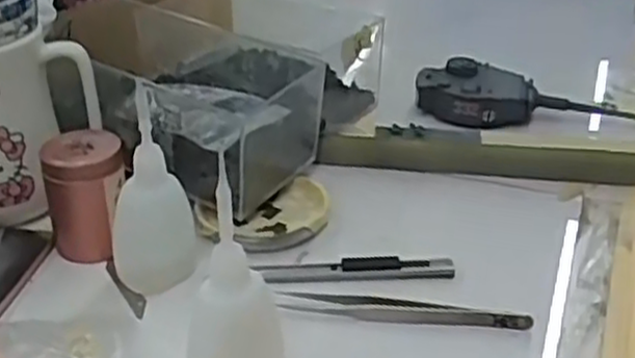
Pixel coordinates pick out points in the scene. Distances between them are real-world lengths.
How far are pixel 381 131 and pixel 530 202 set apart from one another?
4.18 inches

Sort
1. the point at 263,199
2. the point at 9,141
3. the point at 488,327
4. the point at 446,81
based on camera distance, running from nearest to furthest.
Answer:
the point at 488,327 → the point at 9,141 → the point at 263,199 → the point at 446,81

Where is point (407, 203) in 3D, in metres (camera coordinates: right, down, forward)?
(0.060, 0.016, 0.549)

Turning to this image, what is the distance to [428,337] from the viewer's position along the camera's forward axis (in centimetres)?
41.7

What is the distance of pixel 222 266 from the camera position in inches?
13.27

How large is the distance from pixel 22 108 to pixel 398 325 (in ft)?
0.804

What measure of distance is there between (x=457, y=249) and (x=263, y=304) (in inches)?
9.66

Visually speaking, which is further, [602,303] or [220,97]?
[220,97]

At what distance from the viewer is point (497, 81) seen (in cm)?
60.9

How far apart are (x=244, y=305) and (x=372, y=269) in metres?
0.121

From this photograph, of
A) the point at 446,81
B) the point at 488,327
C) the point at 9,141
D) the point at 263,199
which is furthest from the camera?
the point at 446,81

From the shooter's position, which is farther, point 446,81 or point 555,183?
point 446,81

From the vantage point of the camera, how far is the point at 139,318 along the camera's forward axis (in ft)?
1.379

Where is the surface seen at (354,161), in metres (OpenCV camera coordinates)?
(0.026, -0.012, 0.560)

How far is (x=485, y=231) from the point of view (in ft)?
1.795

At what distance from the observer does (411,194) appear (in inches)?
21.58

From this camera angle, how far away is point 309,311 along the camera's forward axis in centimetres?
42.5

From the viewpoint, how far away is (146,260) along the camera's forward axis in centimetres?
43.2

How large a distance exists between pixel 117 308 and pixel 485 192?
24.9 cm

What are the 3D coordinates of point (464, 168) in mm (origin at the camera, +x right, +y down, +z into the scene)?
(97, -7, 542)

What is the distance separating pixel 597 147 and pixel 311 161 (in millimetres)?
184

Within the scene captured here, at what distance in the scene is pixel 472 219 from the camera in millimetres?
546

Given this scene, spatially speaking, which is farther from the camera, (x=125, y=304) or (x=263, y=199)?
(x=263, y=199)
